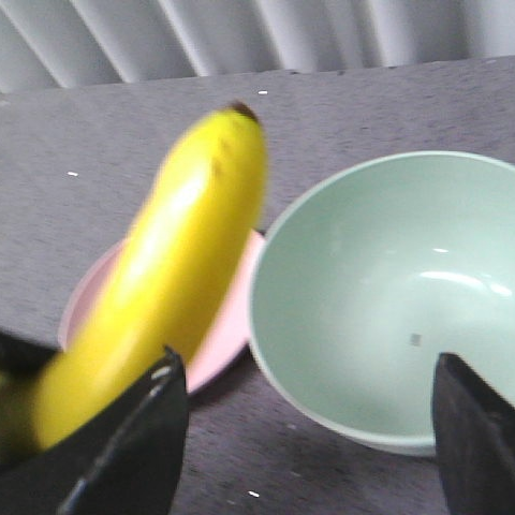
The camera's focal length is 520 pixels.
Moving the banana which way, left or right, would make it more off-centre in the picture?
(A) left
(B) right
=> A
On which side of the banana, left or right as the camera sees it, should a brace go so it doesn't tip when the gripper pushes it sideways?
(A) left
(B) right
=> A
